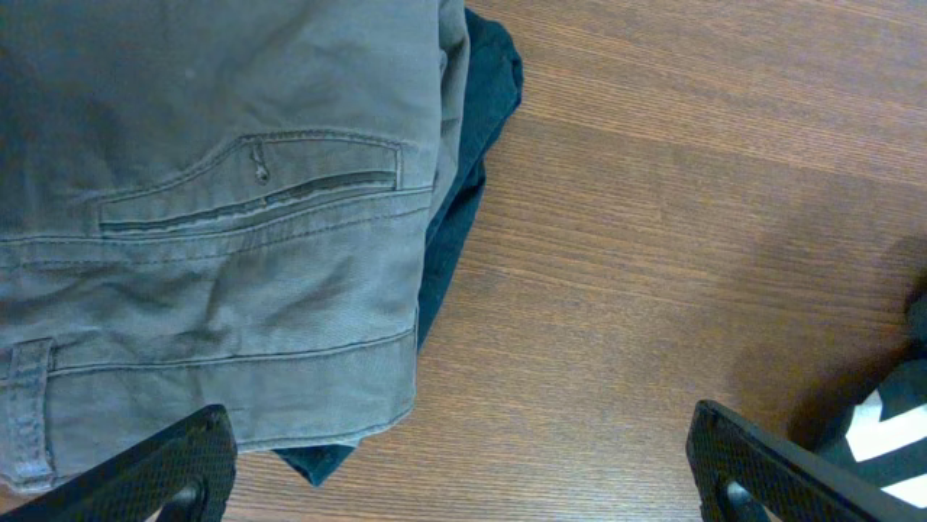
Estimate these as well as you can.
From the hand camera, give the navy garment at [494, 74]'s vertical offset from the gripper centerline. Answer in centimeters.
up by 5.2 cm
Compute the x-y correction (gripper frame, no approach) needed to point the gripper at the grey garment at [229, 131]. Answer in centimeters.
left by 9.5 cm, up by 3.6 cm
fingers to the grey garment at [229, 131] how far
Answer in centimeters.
15.9 cm
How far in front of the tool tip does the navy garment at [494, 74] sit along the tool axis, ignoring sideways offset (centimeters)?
20.0 cm
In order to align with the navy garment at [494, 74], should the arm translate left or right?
right
